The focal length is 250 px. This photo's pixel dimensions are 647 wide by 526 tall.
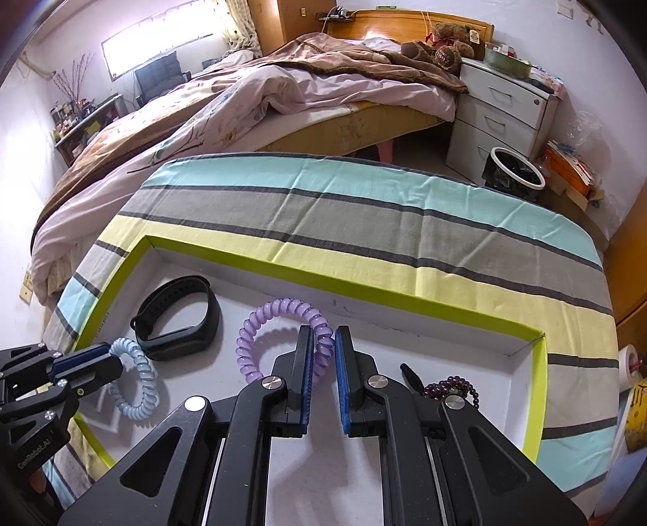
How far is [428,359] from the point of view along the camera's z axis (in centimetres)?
12.2

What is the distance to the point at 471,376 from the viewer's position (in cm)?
11.2

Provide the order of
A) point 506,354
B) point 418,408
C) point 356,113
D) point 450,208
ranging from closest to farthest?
point 418,408 → point 506,354 → point 450,208 → point 356,113

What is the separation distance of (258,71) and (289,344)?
69.3cm

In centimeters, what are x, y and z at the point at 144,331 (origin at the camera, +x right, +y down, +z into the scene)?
(-12.2, 4.1, 13.6)

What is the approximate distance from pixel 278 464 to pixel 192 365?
7.8 centimetres

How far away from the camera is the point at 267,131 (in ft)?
1.933

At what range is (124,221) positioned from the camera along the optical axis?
9.10 inches

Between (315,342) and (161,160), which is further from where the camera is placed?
(161,160)

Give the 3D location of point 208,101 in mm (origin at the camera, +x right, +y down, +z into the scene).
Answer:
(-382, -572, 631)

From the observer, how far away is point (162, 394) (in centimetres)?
12.0

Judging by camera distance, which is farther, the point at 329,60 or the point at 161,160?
the point at 329,60

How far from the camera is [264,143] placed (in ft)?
1.949

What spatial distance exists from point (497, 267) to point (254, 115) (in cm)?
65.2

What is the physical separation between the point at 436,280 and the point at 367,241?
5.5 centimetres

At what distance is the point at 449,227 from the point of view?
174 mm

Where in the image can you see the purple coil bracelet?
(279, 324)

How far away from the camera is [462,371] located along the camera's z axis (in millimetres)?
115
